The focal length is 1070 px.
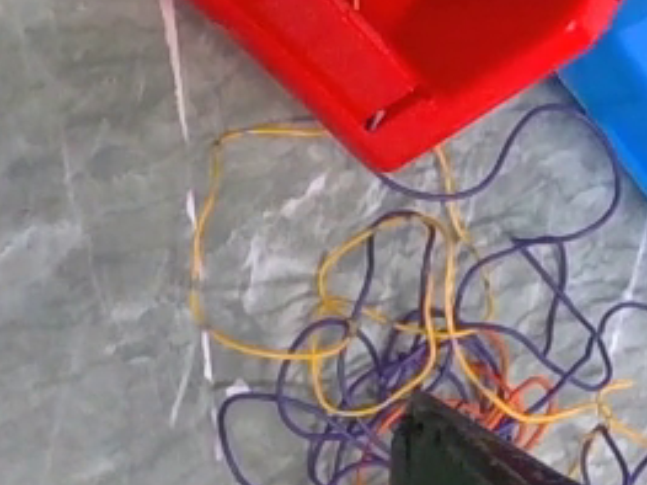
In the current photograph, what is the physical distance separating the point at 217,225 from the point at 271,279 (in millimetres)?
24

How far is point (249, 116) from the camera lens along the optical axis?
0.31 m

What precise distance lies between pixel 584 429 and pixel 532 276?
60 mm

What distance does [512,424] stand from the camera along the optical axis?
37.1 cm

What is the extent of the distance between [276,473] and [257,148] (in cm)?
9.9

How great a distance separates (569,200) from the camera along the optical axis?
37.6 cm

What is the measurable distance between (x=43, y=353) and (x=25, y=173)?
0.163ft

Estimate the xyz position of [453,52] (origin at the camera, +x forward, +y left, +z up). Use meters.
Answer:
(0.298, -0.033, 0.051)

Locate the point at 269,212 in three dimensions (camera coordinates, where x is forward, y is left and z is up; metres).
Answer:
(0.318, 0.017, 0.009)

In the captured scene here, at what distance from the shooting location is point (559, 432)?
0.38 meters

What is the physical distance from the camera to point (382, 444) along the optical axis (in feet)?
1.12

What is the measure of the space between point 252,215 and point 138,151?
0.04 meters

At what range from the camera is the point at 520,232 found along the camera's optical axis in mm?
367

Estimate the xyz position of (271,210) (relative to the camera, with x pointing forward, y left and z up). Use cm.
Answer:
(31.9, 1.7, 0.9)

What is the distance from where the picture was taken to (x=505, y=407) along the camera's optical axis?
36.6cm

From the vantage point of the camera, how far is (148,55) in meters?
0.29

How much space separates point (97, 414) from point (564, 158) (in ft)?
0.59

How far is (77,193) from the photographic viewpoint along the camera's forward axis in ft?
0.94
